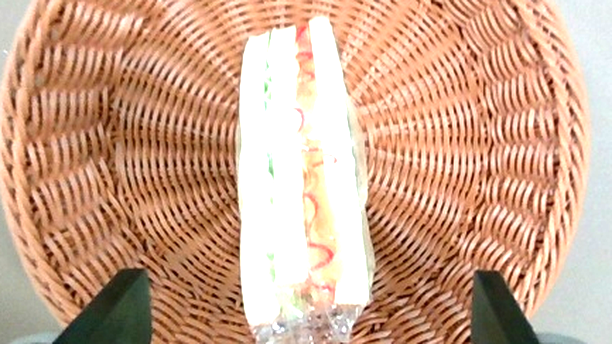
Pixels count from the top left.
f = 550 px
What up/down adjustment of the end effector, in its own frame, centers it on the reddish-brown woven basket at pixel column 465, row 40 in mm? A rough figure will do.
up 63 millimetres
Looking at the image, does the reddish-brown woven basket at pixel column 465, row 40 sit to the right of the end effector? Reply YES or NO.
YES
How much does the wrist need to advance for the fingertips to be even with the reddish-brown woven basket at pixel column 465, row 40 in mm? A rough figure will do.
162 millimetres
